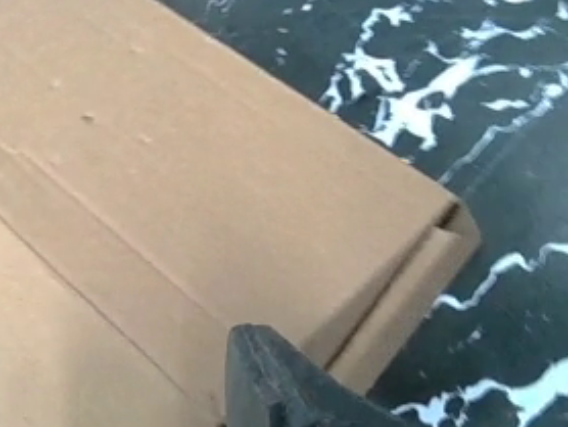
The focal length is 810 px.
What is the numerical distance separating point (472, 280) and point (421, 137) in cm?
5.0

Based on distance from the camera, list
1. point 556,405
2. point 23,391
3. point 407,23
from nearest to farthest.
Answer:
point 23,391 < point 556,405 < point 407,23

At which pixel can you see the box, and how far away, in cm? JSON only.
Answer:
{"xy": [107, 203], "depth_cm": 21.3}

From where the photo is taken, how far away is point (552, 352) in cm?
26.0

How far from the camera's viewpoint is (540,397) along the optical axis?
0.260 meters

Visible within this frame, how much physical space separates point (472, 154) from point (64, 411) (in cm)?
15.8

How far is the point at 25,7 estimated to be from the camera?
25.7 cm

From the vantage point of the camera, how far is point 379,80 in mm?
287

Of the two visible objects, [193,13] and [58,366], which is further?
[193,13]

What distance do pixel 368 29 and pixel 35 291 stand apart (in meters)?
0.154

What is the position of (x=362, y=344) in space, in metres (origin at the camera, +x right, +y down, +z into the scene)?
(0.020, 0.034, 0.215)

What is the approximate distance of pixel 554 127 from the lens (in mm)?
266

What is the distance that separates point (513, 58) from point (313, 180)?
0.297 ft

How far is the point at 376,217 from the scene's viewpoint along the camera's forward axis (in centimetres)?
21.8

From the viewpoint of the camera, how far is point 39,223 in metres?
0.207

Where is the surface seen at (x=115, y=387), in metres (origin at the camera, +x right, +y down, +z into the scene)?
(-0.040, 0.041, 0.185)

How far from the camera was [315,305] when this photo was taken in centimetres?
20.2

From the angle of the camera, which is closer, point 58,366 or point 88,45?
point 58,366
